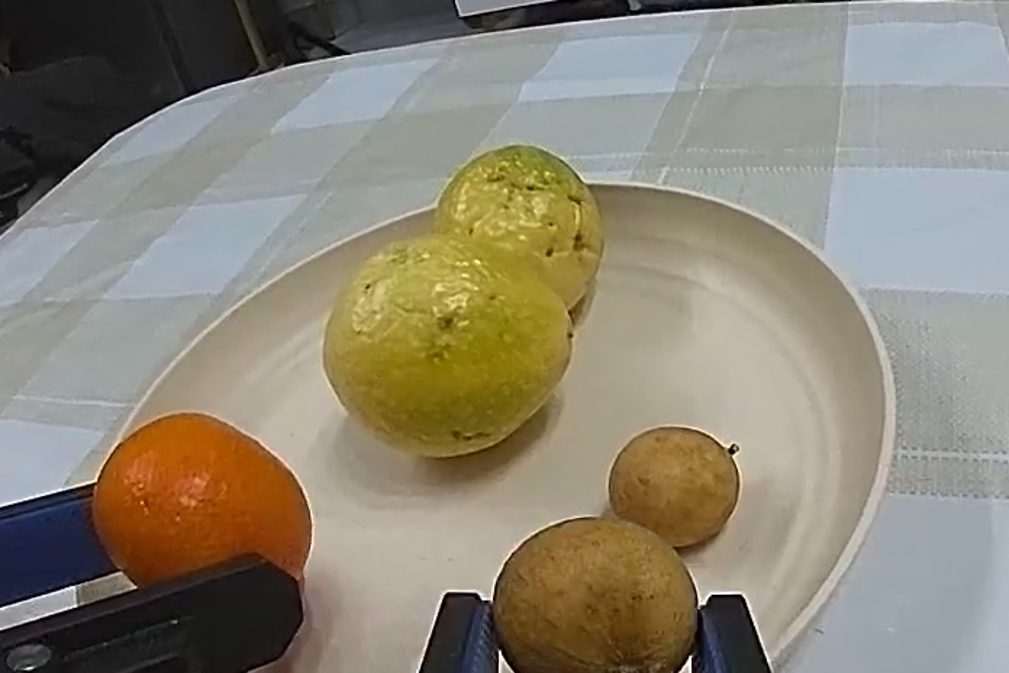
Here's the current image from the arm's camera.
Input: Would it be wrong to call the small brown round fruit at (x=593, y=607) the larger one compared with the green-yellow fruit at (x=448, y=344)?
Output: yes
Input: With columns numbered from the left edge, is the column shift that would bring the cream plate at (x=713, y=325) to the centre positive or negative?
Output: negative
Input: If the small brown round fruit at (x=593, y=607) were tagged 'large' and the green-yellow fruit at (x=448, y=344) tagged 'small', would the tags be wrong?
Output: yes
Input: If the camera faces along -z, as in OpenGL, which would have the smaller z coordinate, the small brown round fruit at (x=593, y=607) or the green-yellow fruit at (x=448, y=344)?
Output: the green-yellow fruit
